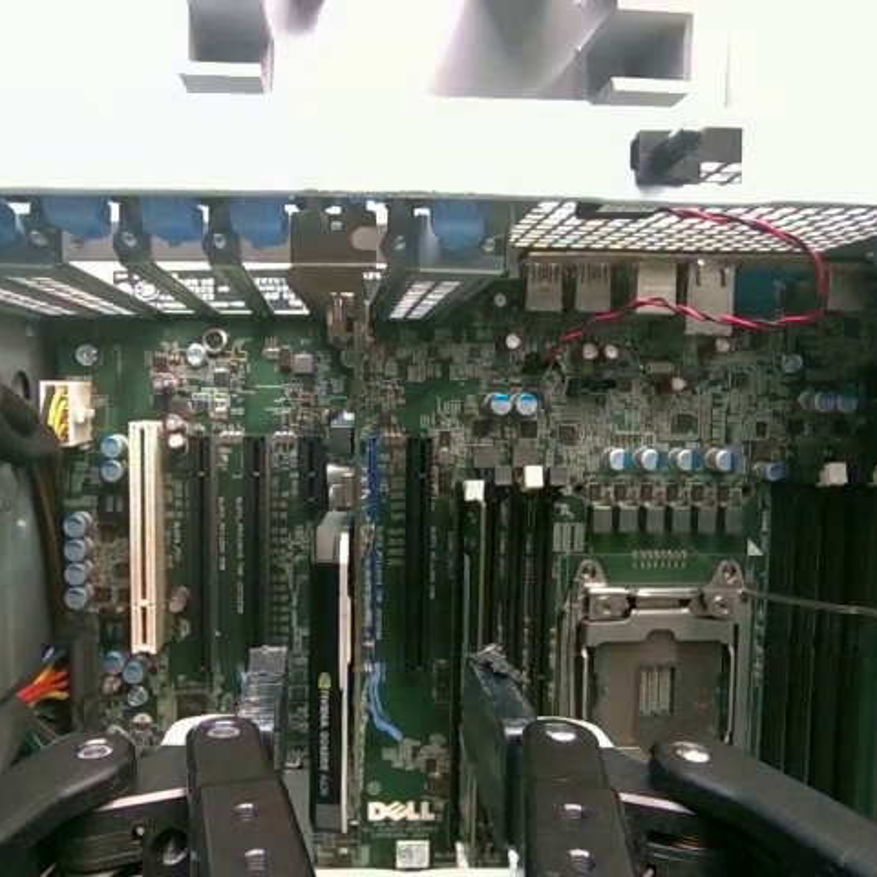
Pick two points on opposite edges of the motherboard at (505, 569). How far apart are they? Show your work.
True size ≈ 30.3 cm
Opposite edges: (70, 610), (849, 538)
Apparent size = √((849 - 70)² + (610 - 538)²) = 782 px
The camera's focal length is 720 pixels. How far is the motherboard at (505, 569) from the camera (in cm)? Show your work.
Distance from the camera = focal length · true size / apparent size = 720 · 30.3 / 782 = 27.9 cm
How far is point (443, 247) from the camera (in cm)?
16.2
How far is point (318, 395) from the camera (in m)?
0.275
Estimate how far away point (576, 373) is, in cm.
27.4
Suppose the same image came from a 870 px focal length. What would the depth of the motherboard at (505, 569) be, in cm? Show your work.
Distance from the camera = focal length · true size / apparent size = 870 · 30.3 / 782 = 33.7 cm
